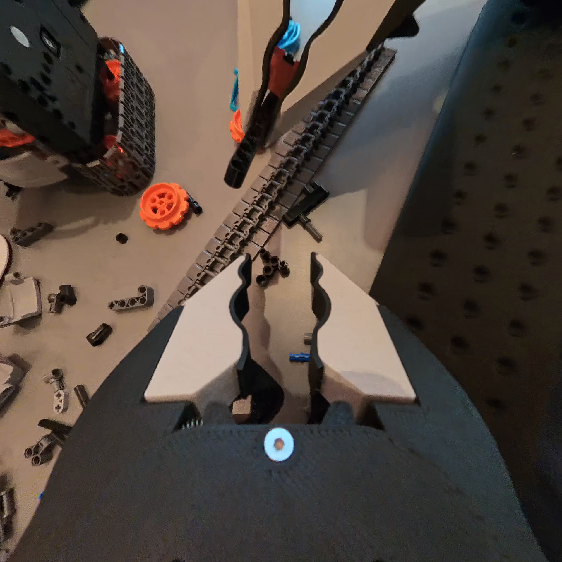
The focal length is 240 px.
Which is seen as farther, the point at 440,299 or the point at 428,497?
the point at 440,299

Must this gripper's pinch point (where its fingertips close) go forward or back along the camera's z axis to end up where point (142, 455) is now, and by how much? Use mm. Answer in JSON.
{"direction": "back", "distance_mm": 104}

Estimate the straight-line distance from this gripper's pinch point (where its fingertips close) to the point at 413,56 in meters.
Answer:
0.210

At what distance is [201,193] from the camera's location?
0.640ft

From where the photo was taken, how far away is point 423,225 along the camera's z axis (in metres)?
0.146

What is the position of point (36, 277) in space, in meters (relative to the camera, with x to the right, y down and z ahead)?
(-0.204, -0.003, 0.197)

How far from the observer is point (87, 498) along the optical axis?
0.045 m

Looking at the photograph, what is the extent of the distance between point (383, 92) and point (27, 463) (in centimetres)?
38.5

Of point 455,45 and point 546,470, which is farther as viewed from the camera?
point 455,45

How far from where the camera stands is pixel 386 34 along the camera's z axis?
101mm

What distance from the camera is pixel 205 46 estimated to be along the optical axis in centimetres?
23.3

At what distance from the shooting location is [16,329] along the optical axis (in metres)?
0.188

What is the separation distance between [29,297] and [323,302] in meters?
0.238

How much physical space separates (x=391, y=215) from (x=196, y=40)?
0.262m

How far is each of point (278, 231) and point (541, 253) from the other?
15.7cm

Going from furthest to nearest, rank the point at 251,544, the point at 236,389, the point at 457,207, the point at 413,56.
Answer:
the point at 413,56, the point at 457,207, the point at 236,389, the point at 251,544

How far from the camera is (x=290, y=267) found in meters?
0.171

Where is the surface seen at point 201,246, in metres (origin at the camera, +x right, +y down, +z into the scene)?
(-0.062, -0.027, 0.184)

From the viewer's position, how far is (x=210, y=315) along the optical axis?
88 millimetres

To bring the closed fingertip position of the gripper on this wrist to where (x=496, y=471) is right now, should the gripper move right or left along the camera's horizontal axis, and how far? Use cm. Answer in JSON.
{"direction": "right", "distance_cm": 4.4}

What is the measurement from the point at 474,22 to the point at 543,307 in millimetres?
241

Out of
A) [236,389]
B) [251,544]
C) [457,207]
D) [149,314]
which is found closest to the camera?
[251,544]

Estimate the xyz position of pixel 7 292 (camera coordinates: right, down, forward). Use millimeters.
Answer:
(-225, 9, 194)

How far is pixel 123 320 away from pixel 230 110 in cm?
19.9

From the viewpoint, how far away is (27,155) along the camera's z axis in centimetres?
15.4

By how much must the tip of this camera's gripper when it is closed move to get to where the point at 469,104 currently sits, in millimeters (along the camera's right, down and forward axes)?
(127, -104, 8)
